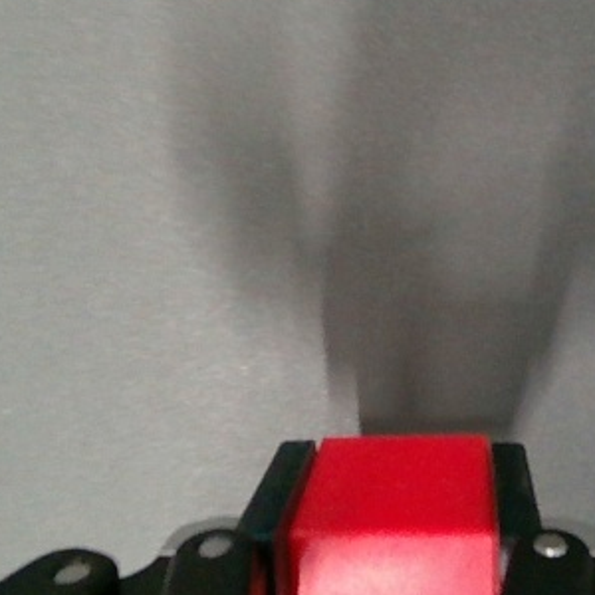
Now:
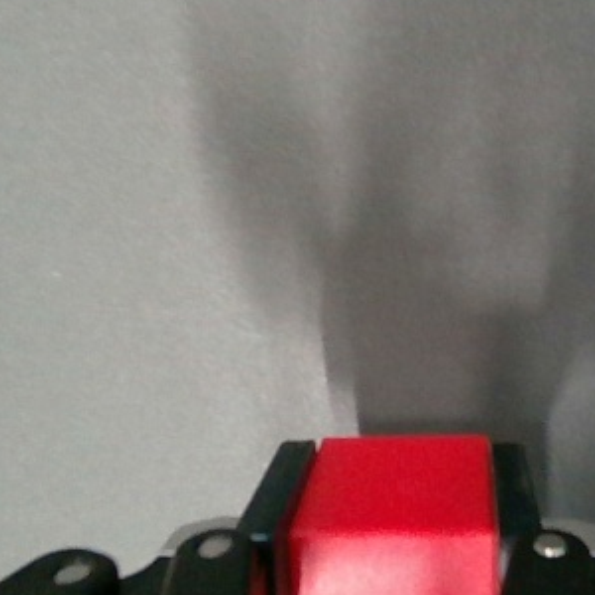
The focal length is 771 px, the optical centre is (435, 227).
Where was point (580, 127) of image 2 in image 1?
[499, 304]
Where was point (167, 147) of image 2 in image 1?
[121, 305]
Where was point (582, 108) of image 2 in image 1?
[501, 287]
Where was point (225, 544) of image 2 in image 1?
on the gripper
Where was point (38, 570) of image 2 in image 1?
on the gripper
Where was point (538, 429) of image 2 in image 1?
hidden
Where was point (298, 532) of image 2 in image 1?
on the gripper
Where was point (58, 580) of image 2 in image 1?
on the gripper
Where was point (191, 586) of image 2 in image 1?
on the gripper
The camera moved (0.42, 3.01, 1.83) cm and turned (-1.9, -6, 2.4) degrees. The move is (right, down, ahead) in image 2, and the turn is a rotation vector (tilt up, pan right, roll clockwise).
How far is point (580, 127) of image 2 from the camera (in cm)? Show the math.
Same point in image 1: (499, 304)
Lens distortion: small
Corrected for the turn = (499, 304) rotated by (1.9, 6, -2.4) degrees = (584, 275)
Shift in y = 275 - 127 = 148 px
Pixels from centre = 275 - 227 = 48 px
Depth = (focal length * move down - pixels from centre * move ahead) / shift = (771 * 3.01 - 48 * 1.83) / 148 = (2320.71 - 87.84) / 148 = 2232.87 / 148 = 15.1 cm
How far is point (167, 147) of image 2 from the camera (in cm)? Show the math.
Same point in image 1: (121, 305)
Lens distortion: small
Corrected for the turn = (121, 305) rotated by (1.9, 6, -2.4) degrees = (215, 288)
Shift in y = 288 - 147 = 141 px
Pixels from centre = 288 - 227 = 61 px
Depth = (focal length * move down - pixels from centre * move ahead) / shift = (771 * 3.01 - 61 * 1.83) / 141 = (2320.71 - 111.63) / 141 = 2209.08 / 141 = 15.7 cm
